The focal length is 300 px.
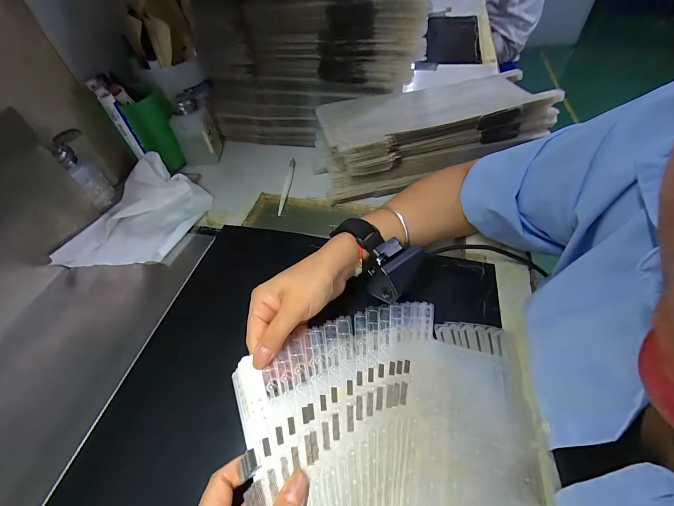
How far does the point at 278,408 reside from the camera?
242 mm

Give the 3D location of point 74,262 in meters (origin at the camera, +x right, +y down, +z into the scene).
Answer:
(-0.339, 0.012, 0.394)

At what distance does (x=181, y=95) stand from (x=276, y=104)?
0.503 feet

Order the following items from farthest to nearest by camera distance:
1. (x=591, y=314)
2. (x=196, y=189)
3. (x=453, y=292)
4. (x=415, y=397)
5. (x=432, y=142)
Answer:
(x=196, y=189)
(x=432, y=142)
(x=453, y=292)
(x=415, y=397)
(x=591, y=314)

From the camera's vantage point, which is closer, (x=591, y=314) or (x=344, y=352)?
(x=591, y=314)

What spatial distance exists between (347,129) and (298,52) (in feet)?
0.49

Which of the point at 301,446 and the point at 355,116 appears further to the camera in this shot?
the point at 355,116

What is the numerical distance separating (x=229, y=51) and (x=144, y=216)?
0.28 m

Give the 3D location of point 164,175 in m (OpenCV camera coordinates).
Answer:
(-0.252, -0.113, 0.445)

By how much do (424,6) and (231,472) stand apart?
0.51m

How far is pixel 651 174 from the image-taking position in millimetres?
165

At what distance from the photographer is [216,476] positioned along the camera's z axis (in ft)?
0.70

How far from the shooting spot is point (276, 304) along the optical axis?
0.27 m

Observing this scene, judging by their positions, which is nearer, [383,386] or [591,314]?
[591,314]

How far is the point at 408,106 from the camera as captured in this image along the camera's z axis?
0.44m

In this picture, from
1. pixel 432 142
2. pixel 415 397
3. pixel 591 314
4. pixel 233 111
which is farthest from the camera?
pixel 233 111

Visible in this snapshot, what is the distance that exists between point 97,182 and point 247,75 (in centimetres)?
27.3

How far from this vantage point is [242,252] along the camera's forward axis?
0.42 metres

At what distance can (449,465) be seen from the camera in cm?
22.6

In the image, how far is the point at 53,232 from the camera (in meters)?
0.38

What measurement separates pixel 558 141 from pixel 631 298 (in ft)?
0.47

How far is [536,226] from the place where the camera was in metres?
0.28

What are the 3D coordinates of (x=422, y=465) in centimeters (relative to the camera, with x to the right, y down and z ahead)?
(6.3, 15.7, 22.6)
